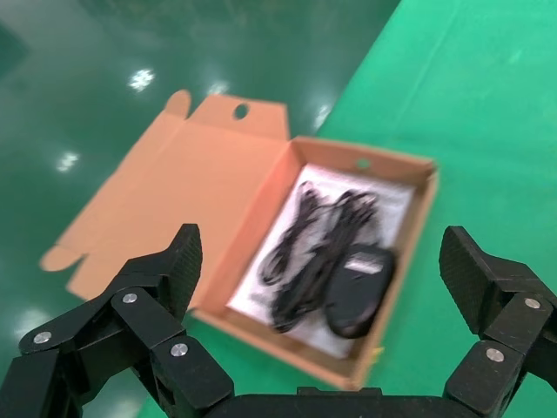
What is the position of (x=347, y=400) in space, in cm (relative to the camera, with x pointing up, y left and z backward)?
(-3.6, -1.3, -6.9)

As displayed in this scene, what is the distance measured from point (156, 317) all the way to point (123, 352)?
1.8 centimetres

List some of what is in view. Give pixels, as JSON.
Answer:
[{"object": "box", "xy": [405, 247]}]

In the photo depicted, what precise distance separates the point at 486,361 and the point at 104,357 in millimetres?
94

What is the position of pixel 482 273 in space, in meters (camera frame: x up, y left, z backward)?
(-0.021, -0.066, -0.118)

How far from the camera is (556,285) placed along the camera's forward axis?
0.299 metres

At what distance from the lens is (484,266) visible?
0.119m

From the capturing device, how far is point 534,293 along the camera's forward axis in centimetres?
10.3

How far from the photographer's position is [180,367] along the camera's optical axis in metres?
0.081

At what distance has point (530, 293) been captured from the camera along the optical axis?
10.3 cm

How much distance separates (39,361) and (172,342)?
0.028m

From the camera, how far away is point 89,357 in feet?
0.321

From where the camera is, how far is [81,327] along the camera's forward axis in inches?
3.84

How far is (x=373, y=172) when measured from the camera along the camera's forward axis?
15.76 inches
